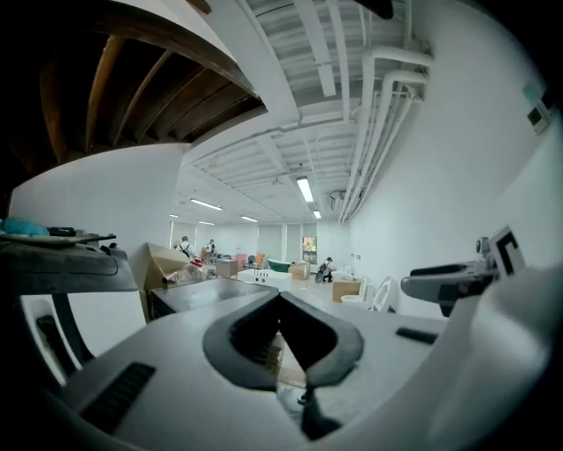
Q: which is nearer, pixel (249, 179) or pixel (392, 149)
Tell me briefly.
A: Pixel (392, 149), by the look of it.
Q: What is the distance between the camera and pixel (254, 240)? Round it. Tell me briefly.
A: 5.7 m, roughly.
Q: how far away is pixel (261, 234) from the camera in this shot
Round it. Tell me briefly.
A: Somewhere near 6.1 m.
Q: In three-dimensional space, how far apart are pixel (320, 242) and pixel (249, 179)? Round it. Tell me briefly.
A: 3.9 m
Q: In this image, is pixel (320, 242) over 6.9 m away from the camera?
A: No
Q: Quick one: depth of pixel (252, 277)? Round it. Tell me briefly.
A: It's roughly 3.4 m from the lens.
